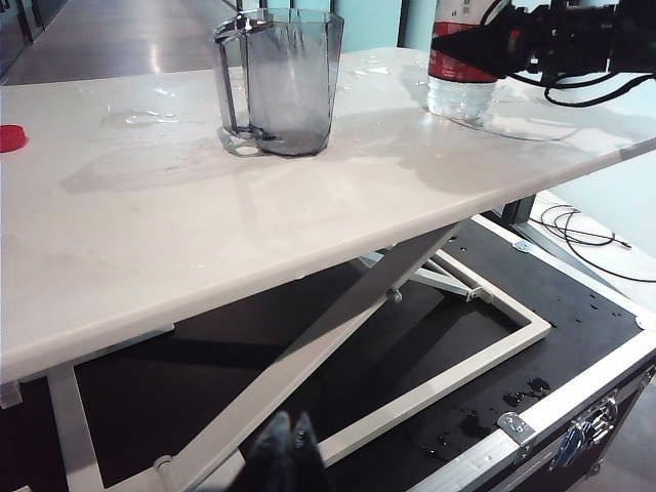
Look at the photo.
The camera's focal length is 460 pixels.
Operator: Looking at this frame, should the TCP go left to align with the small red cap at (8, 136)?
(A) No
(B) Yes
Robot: B
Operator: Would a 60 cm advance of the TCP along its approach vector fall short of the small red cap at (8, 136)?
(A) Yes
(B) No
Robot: B
